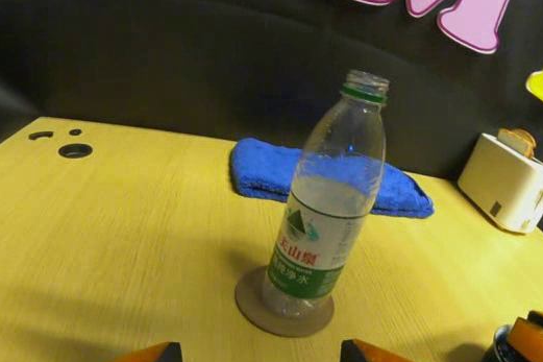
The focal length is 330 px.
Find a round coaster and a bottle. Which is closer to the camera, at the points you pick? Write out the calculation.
Round coaster: pixel (280, 324), depth: about 25.1 cm
Bottle: pixel (336, 176), depth: about 19.3 cm
Comparison: 19.3 < 25.1
Answer: bottle
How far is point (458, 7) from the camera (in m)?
0.387
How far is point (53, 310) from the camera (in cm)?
20.7
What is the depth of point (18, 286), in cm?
21.2
